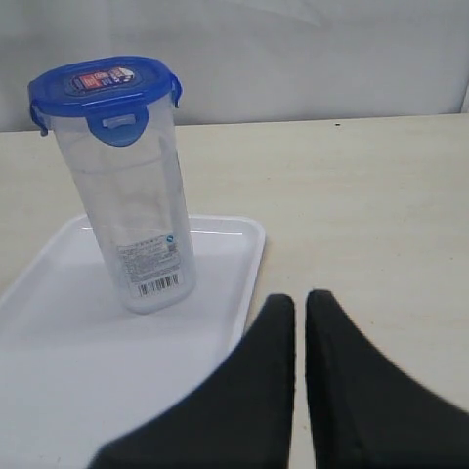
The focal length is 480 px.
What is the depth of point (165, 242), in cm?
35.3
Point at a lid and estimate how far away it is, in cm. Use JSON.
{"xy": [103, 88], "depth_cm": 29.0}
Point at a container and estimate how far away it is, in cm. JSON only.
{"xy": [135, 216], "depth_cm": 33.0}
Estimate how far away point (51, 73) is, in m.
0.314
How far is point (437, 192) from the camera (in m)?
0.526
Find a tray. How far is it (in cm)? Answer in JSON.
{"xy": [56, 352], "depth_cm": 35.4}
